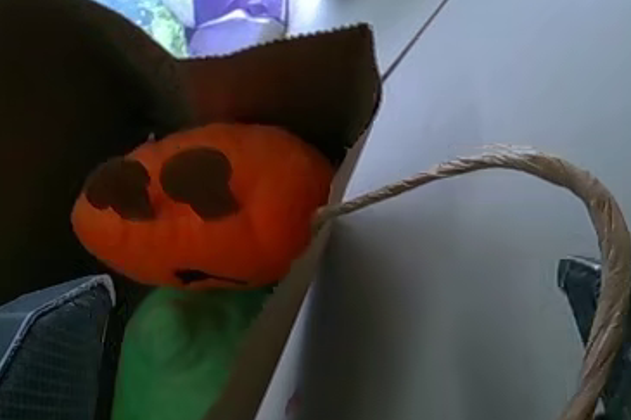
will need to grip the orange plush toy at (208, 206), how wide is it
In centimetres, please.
approximately 5.1 centimetres

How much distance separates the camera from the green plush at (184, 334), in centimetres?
approximately 22.4 centimetres

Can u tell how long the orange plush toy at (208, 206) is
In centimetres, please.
approximately 7.7 centimetres

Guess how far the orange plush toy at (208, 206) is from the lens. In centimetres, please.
approximately 20.4 centimetres

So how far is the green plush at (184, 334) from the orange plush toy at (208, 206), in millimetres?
approximately 47 millimetres

